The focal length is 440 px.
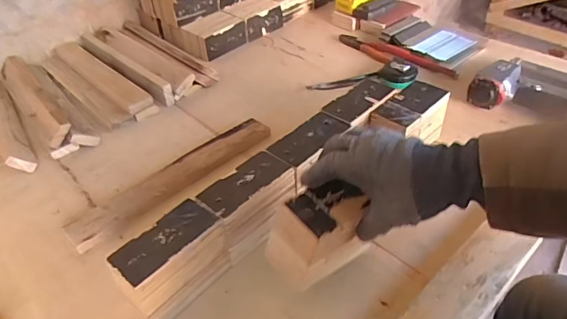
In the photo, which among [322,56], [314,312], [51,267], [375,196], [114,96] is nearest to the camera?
[375,196]

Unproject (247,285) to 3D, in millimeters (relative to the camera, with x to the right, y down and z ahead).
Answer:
(-42, 149, 523)

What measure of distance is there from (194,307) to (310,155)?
23.5 cm

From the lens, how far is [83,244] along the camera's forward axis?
0.583 m

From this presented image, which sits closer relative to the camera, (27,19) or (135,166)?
(135,166)

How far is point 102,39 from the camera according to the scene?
3.205ft

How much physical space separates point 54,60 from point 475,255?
90.0 centimetres

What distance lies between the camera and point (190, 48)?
3.210ft

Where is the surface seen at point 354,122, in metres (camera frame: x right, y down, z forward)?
(0.101, -0.053, 0.632)

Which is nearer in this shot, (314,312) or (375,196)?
(375,196)

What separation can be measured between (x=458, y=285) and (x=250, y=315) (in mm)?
236

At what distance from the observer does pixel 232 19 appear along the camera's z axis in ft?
3.203

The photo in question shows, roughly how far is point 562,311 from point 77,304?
63.1 centimetres

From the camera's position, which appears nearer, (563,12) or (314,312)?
(314,312)

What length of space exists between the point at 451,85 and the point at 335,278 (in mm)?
496

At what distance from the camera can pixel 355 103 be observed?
2.163ft

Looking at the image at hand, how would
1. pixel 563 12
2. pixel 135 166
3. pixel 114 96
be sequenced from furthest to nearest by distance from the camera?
pixel 563 12 > pixel 114 96 > pixel 135 166

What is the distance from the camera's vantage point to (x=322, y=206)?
0.459 meters

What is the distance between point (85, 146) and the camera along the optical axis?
74.3 centimetres

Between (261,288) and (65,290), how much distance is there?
0.247 metres

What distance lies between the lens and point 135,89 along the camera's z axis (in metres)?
0.827

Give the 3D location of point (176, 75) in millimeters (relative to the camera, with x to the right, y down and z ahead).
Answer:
(-203, -160, 831)

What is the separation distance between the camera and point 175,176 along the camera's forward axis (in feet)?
2.209
